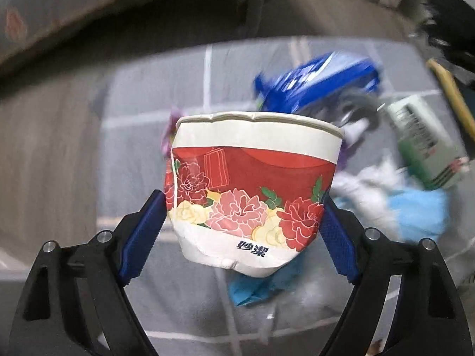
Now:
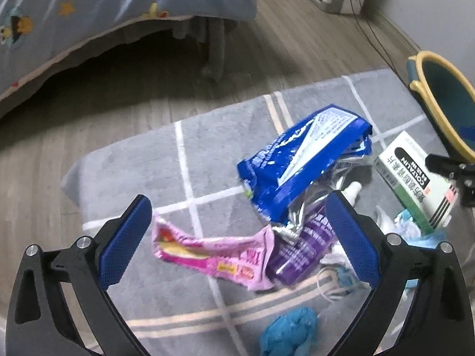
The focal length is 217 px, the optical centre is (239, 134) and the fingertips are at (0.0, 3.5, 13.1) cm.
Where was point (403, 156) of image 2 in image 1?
[412, 113]
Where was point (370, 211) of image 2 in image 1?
[375, 155]
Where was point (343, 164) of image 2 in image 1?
[349, 98]
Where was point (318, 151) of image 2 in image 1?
[327, 77]
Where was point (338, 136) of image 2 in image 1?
[346, 69]
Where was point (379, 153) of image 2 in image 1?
[388, 104]
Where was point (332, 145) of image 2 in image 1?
[340, 75]
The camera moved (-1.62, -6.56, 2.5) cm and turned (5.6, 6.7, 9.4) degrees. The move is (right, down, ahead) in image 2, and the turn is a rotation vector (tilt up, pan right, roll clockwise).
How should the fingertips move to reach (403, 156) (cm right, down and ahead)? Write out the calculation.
Match in image 1: (412, 113)
Lens distortion: too large to triangulate
Depth by eye ≈ 20.9 cm
Right of the camera ≈ 20.1 cm
Down from the camera ≈ 2.7 cm
From the fingertips = (right, down, depth) − fingertips = (20.1, 2.7, 20.9) − (0.0, 3.5, 13.1) = (20.1, -0.8, 7.8) cm
Between the fingers? no
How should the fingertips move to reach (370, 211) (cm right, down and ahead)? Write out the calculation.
Match in image 1: (375, 155)
Lens distortion: too large to triangulate
Depth by eye ≈ 20.2 cm
Right of the camera ≈ 14.9 cm
Down from the camera ≈ 8.7 cm
From the fingertips = (right, down, depth) − fingertips = (14.9, 8.7, 20.2) − (0.0, 3.5, 13.1) = (14.9, 5.2, 7.1) cm
Between the fingers? no
